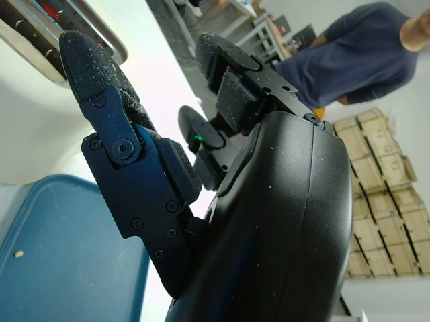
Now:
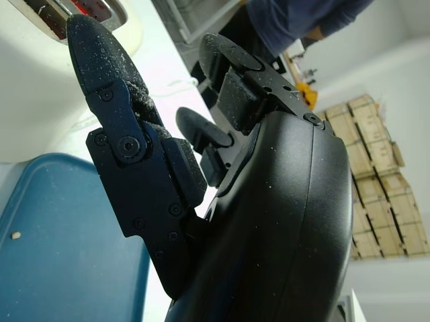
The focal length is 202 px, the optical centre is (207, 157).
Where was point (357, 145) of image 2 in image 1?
[367, 159]
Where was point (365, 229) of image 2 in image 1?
[378, 246]
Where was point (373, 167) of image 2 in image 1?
[384, 182]
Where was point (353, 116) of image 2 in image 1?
[362, 129]
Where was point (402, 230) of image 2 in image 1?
[416, 247]
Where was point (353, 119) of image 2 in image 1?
[362, 133]
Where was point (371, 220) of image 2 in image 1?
[384, 236]
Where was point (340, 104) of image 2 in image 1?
[349, 118]
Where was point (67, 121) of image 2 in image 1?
[71, 147]
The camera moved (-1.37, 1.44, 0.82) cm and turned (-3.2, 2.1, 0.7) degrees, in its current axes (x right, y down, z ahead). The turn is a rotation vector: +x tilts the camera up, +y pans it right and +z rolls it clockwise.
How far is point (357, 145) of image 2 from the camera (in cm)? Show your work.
Match in image 1: (367, 159)
Lens distortion: small
Corrected for the turn = (367, 159) rotated by (3.2, -2.1, -0.7) degrees = (355, 146)
Shift in x = 355 - 357 = -2 px, too small to triangulate
Depth ≈ 299.0 cm
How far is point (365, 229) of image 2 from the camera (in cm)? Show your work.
Match in image 1: (378, 246)
Lens distortion: small
Corrected for the turn = (378, 246) rotated by (3.2, -2.1, -0.7) degrees = (363, 229)
Shift in x = 363 - 365 = -2 px, too small to triangulate
Depth ≈ 289.5 cm
